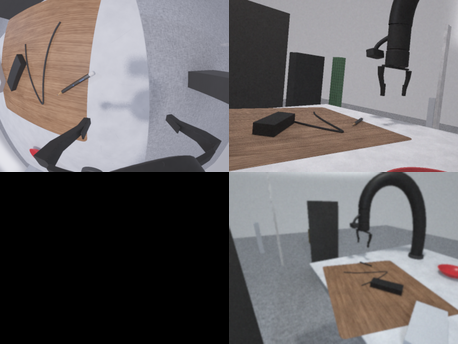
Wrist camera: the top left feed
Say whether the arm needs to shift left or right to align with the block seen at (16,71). Easy: left.
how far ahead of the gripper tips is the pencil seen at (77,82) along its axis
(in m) It's 0.073 m.
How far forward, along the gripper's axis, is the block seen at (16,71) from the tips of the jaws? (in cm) I'd say 5.7 cm.
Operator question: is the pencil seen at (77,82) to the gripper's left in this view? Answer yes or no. Yes
